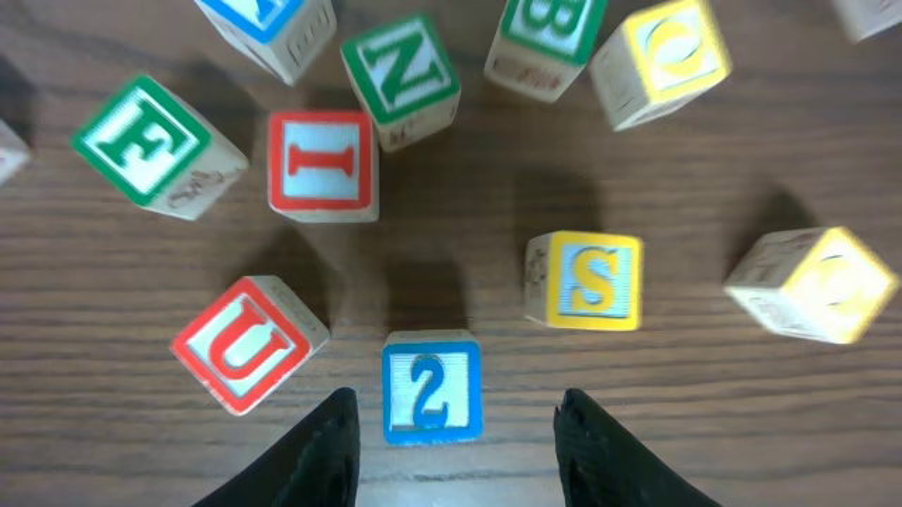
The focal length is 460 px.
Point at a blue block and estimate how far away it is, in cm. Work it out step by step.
Pixel: (430, 368)
Opposite edges: (431, 343), (433, 444)
Span in pixels = √((433 − 431)² + (444 − 343)²) = 101 px
True span ≈ 3.0 cm
Distance from the camera = focal length × true span / span in pixels = 460 × 3.0 / 101 = 13.7 cm
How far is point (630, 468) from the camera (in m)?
0.06
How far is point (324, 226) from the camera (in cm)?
16.6
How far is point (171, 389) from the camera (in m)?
0.16
